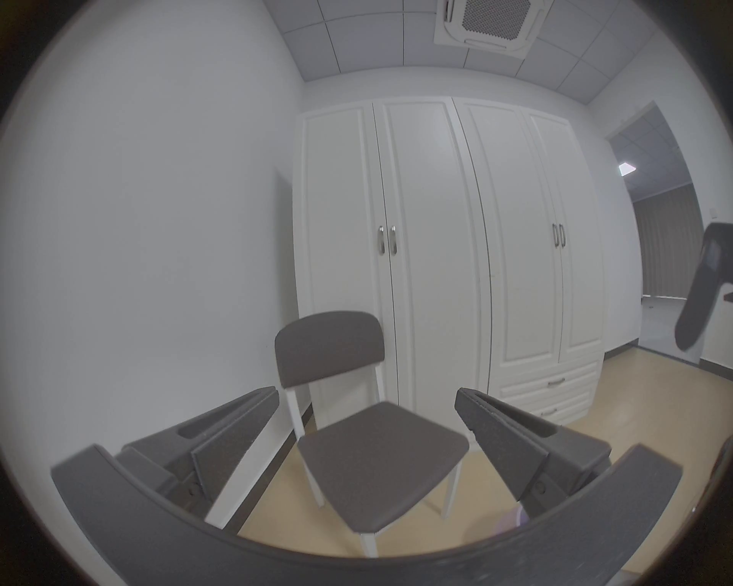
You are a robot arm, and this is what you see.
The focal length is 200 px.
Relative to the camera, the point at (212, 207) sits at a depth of 594 mm.
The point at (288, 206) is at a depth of 1204 mm.
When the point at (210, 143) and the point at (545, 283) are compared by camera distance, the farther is the point at (545, 283).
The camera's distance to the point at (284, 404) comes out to 952 mm.
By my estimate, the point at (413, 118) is 702 mm from the camera.
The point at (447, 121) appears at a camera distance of 684 mm.
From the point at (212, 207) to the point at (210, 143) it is 272 mm.
